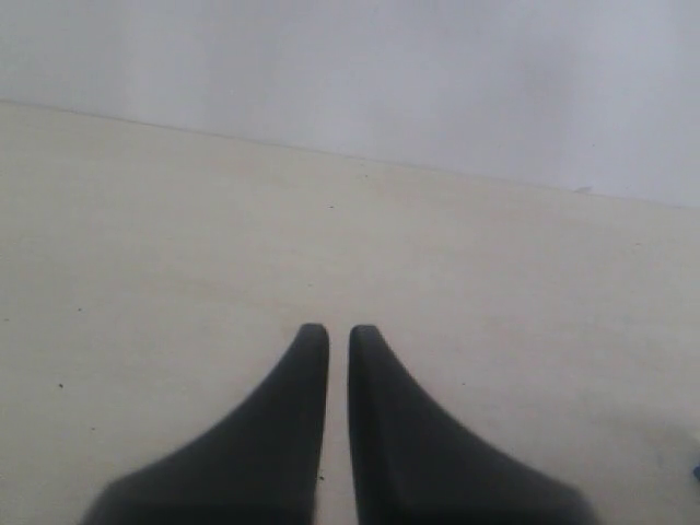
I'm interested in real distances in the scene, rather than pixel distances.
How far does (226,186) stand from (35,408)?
30.4 cm

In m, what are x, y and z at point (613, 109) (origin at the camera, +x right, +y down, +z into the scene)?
(0.333, -0.160, 0.683)

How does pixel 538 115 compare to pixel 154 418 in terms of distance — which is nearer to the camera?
pixel 154 418

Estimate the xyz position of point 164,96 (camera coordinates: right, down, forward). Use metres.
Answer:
(-0.220, -0.169, 0.649)

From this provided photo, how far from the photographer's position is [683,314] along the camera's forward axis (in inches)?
20.45

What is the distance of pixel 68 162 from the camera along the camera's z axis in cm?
56.0

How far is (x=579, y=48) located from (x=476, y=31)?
12.7 cm

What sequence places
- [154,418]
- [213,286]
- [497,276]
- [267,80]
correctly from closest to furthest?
[154,418]
[213,286]
[497,276]
[267,80]

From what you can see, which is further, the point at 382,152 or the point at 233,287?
the point at 382,152

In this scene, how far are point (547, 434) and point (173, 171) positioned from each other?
0.439 meters

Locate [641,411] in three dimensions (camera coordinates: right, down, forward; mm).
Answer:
(215, 127, 398)

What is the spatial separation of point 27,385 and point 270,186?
31.8 centimetres

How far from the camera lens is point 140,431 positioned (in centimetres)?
31.7

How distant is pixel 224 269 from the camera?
45.5 cm

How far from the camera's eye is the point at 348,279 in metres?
0.473

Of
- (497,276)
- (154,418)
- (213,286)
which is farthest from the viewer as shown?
(497,276)

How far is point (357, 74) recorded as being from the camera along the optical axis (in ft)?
2.102

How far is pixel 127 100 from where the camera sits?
651mm

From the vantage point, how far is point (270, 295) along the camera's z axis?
1.433ft

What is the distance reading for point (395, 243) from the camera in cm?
53.6

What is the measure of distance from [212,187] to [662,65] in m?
0.549

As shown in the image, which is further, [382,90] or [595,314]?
[382,90]

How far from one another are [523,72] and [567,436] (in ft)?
1.450
